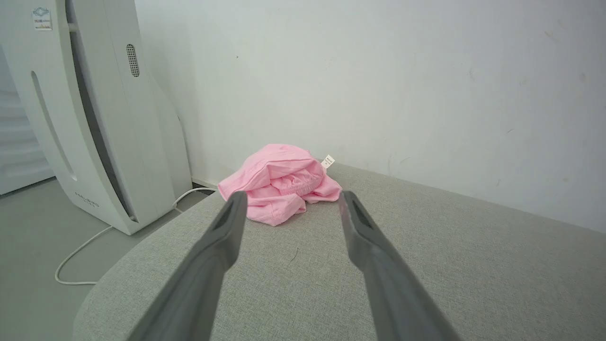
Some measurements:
Input: how far past pixel (198,268) is pixel (312,14), depth-wise
[mm] No need to be exact.
Output: 543 mm
